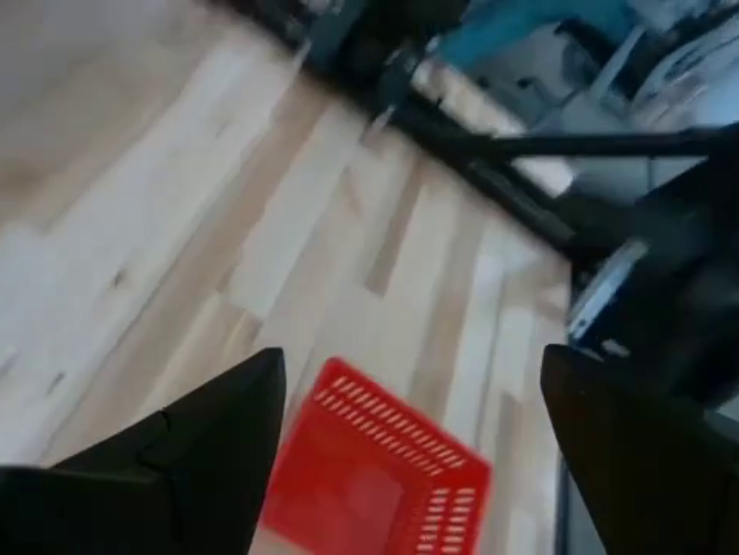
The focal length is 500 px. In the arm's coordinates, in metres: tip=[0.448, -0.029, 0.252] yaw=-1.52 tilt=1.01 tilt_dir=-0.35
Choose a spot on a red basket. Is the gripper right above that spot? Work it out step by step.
Red basket: pixel (371, 478)
Spot straight below the gripper: (157, 504)
Error right in the picture ≈ 0.147 m
Error up in the picture ≈ 0.028 m
Picture right, in the arm's axes = (cos(yaw), sin(yaw)) = (cos(-1.52), sin(-1.52)) = (0.051, -0.999)
Picture up, in the arm's axes = (-sin(yaw), cos(yaw)) = (0.999, 0.051)
Move = error right · picture right + error up · picture up = 0.147 · (0.051, -0.999) + 0.028 · (0.999, 0.051) = (0.035, -0.145) m
Target = tip + move = (0.448, -0.029) + (0.035, -0.145) = (0.483, -0.174) m
Length of the move = √(0.035² + (-0.145)²) = 0.149 m
Lined up (within 0.02 m)? 0.149 ≥ 0.02, so no
